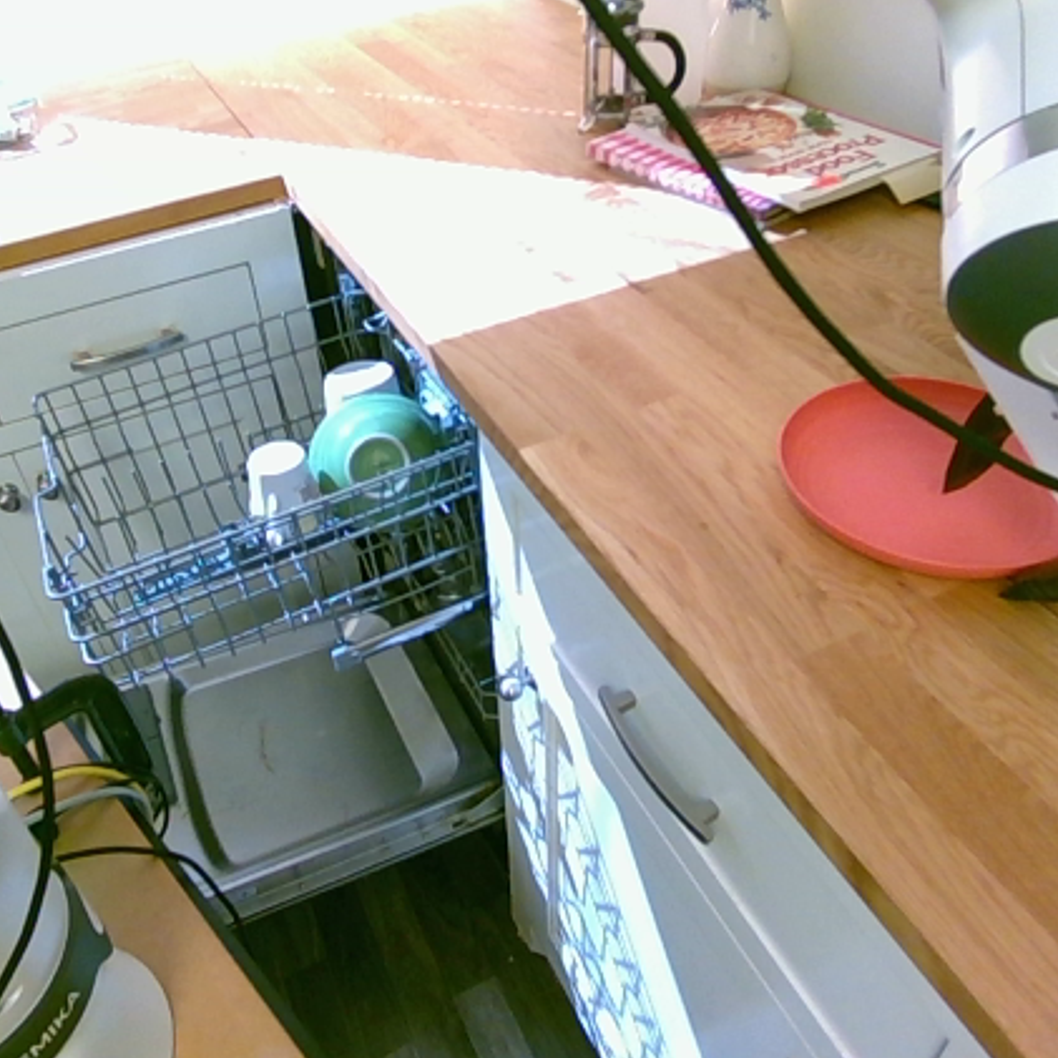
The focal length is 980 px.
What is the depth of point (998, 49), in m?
0.350
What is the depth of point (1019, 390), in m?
0.491
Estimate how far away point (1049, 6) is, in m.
0.341
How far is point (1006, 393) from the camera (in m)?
0.500
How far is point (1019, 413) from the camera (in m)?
0.495
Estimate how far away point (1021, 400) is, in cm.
49.1
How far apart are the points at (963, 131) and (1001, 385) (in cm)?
19.5
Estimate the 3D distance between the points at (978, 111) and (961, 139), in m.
0.010
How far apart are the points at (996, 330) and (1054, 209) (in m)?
0.046
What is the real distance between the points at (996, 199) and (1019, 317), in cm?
4.0
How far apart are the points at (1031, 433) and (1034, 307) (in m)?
0.202
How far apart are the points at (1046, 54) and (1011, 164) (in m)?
0.045
